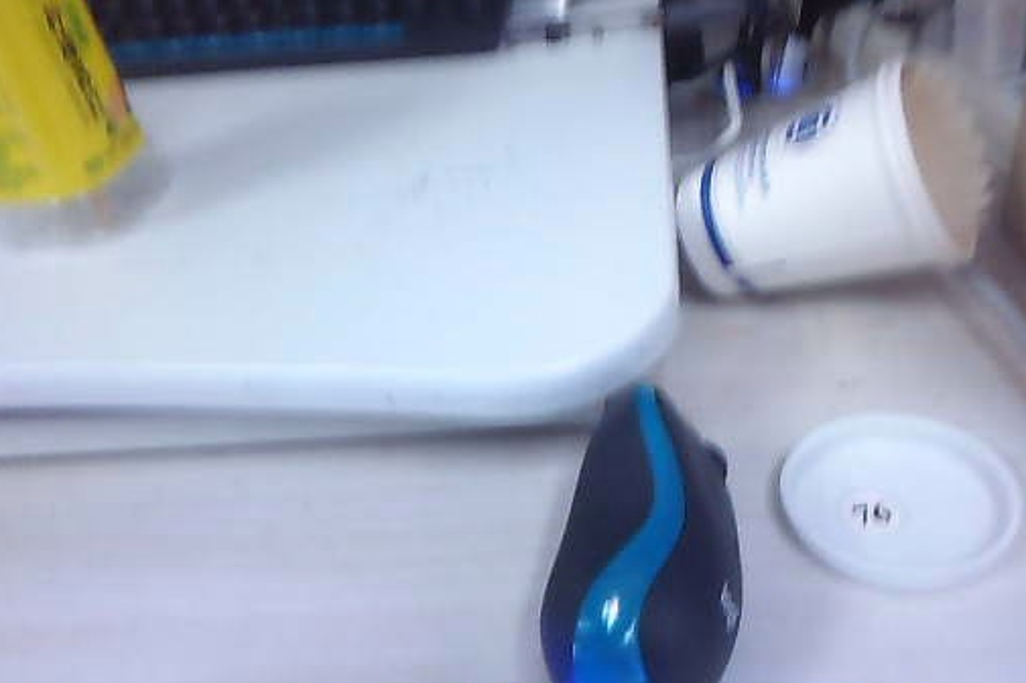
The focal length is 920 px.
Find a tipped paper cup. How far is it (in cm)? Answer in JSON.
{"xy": [840, 196], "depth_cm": 31.1}
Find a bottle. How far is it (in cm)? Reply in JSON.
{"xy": [17, 76], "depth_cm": 31.5}
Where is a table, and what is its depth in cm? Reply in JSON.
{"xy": [230, 623], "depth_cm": 27.8}
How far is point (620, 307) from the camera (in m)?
0.286
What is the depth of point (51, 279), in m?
0.342
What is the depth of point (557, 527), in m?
0.292
